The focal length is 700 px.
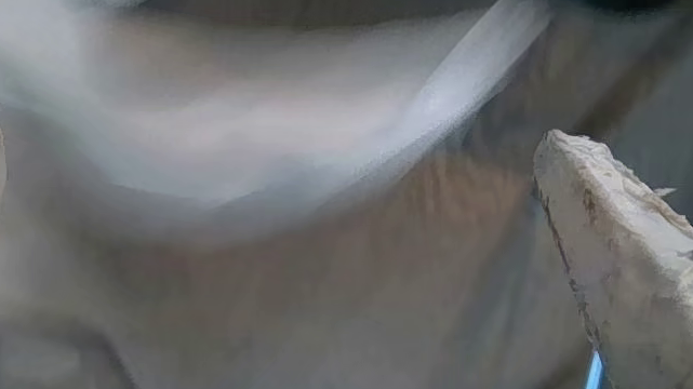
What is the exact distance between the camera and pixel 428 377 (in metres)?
1.090

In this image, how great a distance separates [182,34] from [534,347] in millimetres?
754

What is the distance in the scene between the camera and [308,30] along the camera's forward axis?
2.468ft

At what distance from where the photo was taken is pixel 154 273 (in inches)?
32.56

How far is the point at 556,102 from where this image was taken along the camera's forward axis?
899 millimetres

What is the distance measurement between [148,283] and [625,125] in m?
0.634

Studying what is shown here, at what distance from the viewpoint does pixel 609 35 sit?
2.909 feet

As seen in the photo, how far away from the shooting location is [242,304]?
2.946ft

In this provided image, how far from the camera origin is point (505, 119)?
88.1 cm

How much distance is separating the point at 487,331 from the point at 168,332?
48.2 cm

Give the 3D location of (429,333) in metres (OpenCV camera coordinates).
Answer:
(0.114, 0.201, 1.049)

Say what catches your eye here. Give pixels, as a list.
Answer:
- bag (127,16)

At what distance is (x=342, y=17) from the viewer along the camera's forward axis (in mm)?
747

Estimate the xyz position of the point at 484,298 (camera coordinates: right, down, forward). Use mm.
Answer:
(191, 150, 1057)
